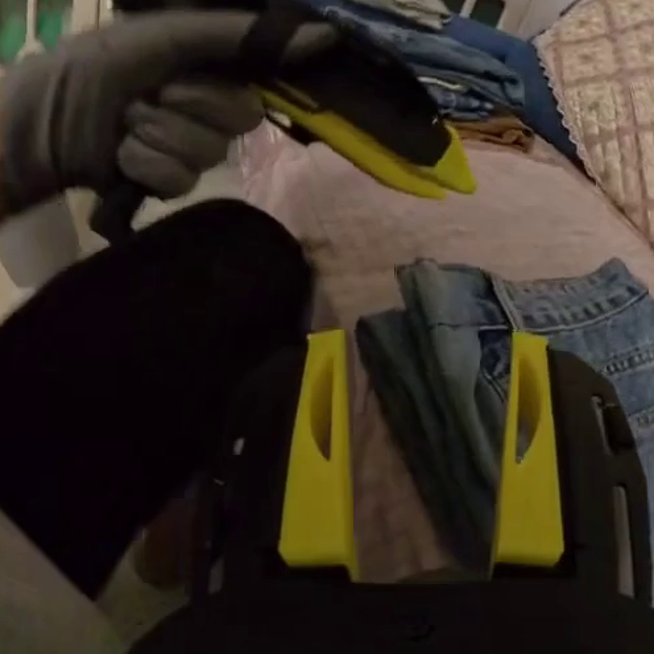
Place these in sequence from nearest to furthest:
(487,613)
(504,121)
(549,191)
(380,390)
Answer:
1. (487,613)
2. (380,390)
3. (549,191)
4. (504,121)

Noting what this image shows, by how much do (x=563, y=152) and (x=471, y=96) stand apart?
0.402 meters

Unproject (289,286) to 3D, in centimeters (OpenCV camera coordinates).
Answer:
(-4.5, -4.7, 44.5)

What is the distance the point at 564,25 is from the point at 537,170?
30.27 inches

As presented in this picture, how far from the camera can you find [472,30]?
1.116 meters

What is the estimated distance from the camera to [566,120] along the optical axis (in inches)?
34.56

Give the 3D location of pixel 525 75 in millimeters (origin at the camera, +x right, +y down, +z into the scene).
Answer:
(633, -908, 1011)

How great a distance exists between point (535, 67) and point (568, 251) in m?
0.904

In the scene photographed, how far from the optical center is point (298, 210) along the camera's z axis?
22.53 inches

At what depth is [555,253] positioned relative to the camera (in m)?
0.566

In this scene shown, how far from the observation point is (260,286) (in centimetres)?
42.5

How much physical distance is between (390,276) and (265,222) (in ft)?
0.568

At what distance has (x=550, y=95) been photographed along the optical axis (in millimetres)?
924

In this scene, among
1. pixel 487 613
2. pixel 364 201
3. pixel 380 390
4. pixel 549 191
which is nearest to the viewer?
pixel 487 613

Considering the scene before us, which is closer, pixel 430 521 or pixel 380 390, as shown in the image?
pixel 430 521

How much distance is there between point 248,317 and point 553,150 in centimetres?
111.8

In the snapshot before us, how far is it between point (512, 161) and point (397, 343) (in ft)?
2.408

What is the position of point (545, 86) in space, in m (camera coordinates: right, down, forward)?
(0.667, -0.826, 0.943)

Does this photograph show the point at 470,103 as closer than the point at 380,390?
No

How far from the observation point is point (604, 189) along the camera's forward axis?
821mm

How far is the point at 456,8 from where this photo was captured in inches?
56.02

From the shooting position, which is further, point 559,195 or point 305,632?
point 559,195

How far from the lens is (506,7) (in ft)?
4.614
